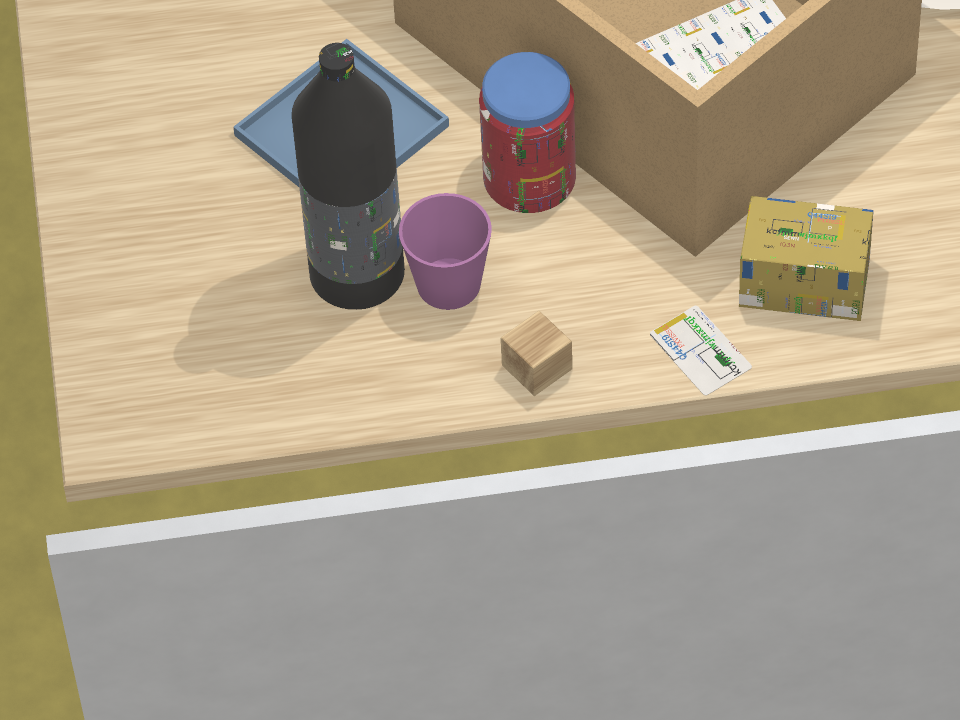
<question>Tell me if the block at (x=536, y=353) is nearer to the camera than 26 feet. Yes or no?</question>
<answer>Yes</answer>
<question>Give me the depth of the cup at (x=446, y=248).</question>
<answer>About 12.3 feet</answer>
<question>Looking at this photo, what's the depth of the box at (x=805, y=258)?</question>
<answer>About 12.0 feet</answer>
